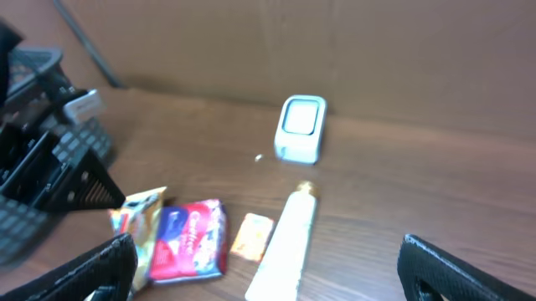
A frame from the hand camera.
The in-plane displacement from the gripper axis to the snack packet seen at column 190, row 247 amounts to 126 millimetres left and 264 millimetres down.
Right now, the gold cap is 415 millimetres from the gripper tips.
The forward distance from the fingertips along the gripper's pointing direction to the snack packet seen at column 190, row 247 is 267 millimetres.
